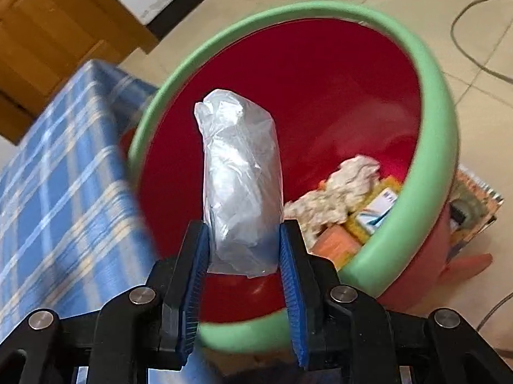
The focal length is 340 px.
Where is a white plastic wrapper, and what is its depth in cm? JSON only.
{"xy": [242, 164], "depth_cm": 12.2}
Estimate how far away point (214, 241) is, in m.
0.112
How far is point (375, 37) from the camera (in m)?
0.206
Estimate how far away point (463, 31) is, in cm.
76.5
